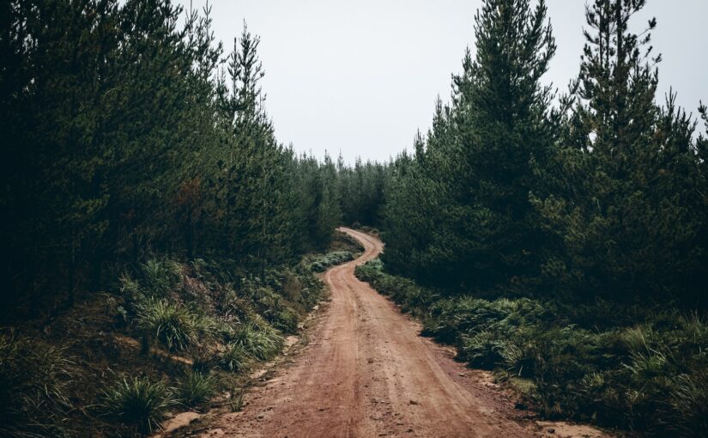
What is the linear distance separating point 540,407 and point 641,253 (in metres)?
5.16

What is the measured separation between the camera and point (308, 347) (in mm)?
12508

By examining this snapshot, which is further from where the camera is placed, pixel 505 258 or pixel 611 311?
pixel 505 258

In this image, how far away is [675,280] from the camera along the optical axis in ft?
30.5

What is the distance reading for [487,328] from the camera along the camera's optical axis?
39.2ft

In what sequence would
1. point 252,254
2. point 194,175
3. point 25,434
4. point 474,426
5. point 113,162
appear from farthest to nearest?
point 252,254
point 194,175
point 113,162
point 474,426
point 25,434

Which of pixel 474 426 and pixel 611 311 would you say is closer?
pixel 474 426

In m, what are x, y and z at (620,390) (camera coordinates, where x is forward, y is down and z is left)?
(6.72, 3.23, -5.02)

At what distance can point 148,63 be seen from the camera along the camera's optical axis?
10672mm

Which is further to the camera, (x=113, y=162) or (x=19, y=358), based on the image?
(x=113, y=162)

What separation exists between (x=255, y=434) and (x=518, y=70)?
620 inches

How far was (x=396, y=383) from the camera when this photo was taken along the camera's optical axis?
343 inches

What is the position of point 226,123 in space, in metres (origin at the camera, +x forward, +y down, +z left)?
(16.98, -4.57, 6.06)

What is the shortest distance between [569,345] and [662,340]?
6.06 ft

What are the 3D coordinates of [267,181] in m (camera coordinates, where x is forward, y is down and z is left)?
(18.61, -1.95, 4.53)

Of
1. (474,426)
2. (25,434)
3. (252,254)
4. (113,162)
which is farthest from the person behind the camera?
(252,254)

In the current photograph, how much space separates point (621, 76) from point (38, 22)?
14579 mm

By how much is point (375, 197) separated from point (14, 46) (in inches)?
2737

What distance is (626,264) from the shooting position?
9562mm

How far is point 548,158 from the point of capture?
12.8 meters

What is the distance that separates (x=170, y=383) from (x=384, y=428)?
4.92 metres

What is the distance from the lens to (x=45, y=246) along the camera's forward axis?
6.79 m

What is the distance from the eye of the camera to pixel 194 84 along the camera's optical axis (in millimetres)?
14703
